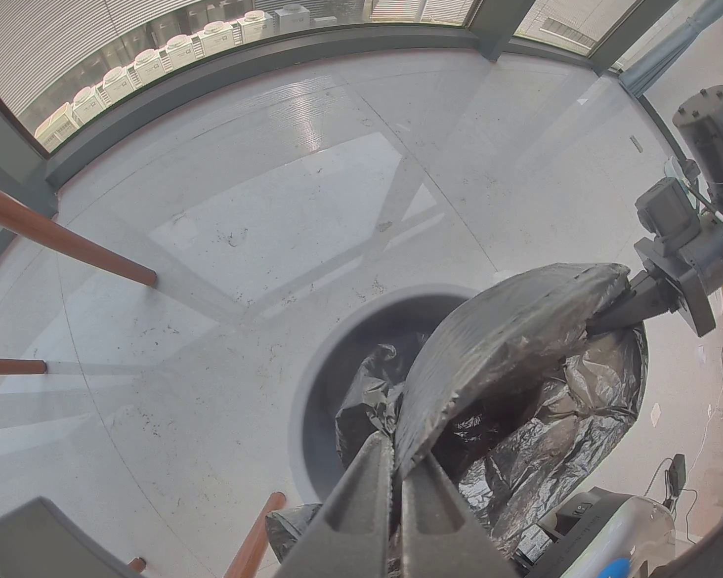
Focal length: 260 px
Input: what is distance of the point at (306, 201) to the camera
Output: 44.9 centimeters
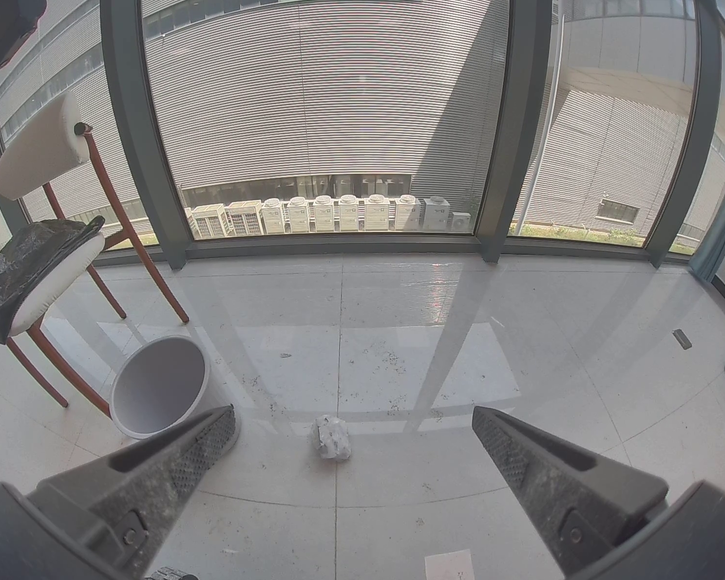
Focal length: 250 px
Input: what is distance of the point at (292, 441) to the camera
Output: 51.7 centimeters
